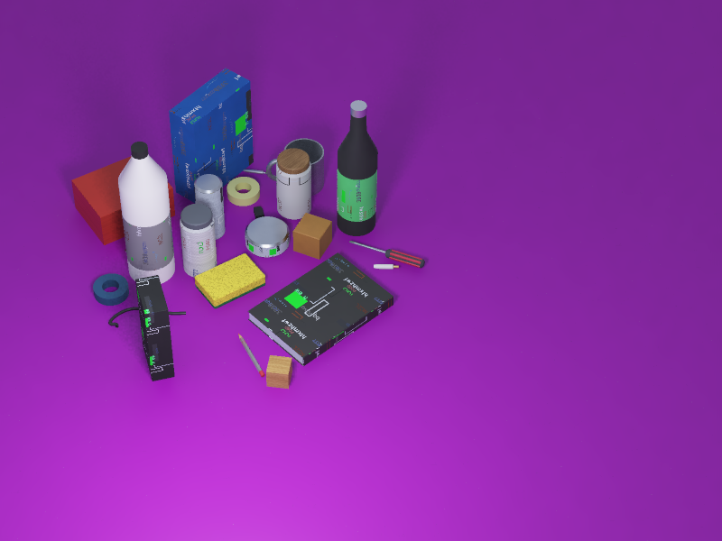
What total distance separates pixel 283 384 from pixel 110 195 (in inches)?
21.31

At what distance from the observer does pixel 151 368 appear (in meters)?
2.98

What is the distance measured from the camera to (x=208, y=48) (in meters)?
3.66

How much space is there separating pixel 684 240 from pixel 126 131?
3.780 feet

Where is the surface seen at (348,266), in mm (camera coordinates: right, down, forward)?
(-23, -8, 3177)

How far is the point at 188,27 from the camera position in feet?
12.16

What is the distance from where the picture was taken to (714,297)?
317.1cm

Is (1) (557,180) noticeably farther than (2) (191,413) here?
Yes

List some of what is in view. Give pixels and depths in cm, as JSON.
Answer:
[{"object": "book", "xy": [320, 308], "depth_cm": 310.1}, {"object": "box", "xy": [155, 327], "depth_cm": 290.6}]

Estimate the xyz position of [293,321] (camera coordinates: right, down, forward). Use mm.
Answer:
(-123, 93, 3078)

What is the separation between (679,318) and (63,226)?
1.19 meters

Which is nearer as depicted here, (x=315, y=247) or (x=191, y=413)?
(x=191, y=413)

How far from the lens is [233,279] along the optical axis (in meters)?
3.14

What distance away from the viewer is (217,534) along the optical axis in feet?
9.12

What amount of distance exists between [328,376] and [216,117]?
56.5 cm

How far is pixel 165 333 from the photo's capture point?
2.92 m

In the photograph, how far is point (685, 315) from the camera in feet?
10.29
